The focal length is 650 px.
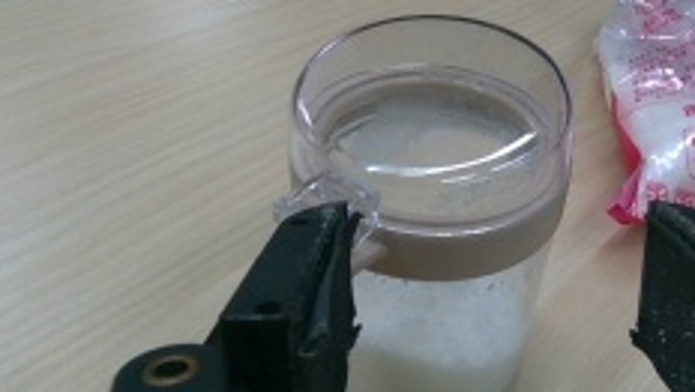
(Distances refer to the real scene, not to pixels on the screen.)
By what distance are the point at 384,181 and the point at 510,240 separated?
35mm

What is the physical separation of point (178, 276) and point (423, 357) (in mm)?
121

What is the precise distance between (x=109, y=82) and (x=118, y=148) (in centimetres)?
6.3

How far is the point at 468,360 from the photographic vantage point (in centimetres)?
19.3

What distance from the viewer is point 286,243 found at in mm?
95

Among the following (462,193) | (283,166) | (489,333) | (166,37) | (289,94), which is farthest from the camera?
(166,37)

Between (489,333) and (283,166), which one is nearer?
(489,333)

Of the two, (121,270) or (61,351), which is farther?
(121,270)

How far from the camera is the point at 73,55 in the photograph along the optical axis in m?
0.403

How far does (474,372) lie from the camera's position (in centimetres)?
19.9

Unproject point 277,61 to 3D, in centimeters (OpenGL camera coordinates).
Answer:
(-4.0, 8.0, -39.8)

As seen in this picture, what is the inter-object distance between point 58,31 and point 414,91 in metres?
0.302

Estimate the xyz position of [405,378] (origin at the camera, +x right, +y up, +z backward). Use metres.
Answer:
(0.018, -0.056, -0.197)

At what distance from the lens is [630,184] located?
26.8 centimetres

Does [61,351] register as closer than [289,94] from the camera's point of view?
Yes

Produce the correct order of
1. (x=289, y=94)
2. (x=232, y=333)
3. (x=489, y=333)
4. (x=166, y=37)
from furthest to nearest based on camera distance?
(x=166, y=37) → (x=289, y=94) → (x=489, y=333) → (x=232, y=333)

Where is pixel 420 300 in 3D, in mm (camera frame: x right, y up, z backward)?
(20, -28, -173)

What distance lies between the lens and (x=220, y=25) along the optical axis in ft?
1.421

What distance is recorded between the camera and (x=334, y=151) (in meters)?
0.174

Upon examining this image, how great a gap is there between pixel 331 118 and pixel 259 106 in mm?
178

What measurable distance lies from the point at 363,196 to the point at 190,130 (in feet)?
0.683

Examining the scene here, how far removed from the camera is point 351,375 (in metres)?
0.208

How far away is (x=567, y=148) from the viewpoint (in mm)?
180
